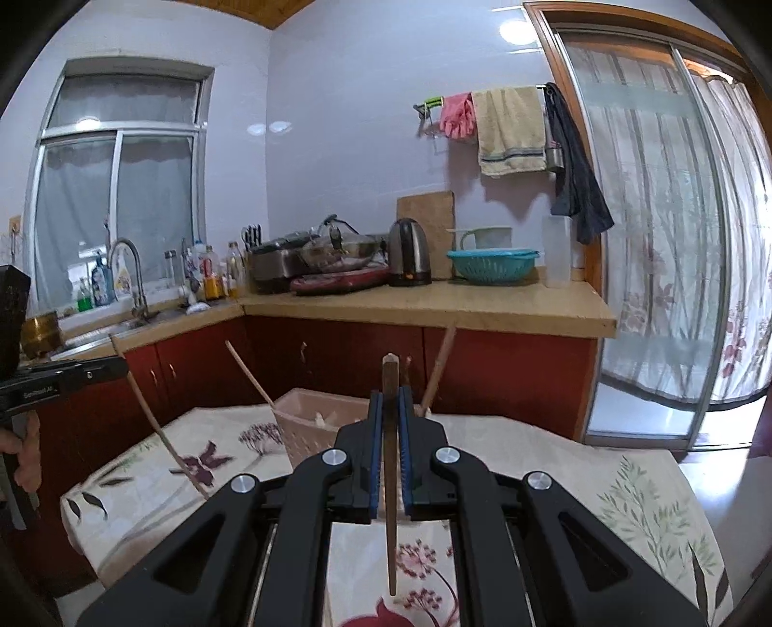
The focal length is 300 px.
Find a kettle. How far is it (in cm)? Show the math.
Position in the image: (408, 249)
Endpoints: (388, 252), (428, 251)
Span in pixels = √((428 - 388)² + (252 - 251)²) = 40 px
Real span ≈ 13.2 cm
Distance = focal length · real span / span in pixels = 300 · 13.2 / 40 = 99.0 cm
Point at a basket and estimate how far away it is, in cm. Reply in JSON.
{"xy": [486, 266], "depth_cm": 81.7}
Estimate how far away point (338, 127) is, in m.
1.247
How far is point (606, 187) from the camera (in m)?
0.876
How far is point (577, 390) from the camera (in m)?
0.493
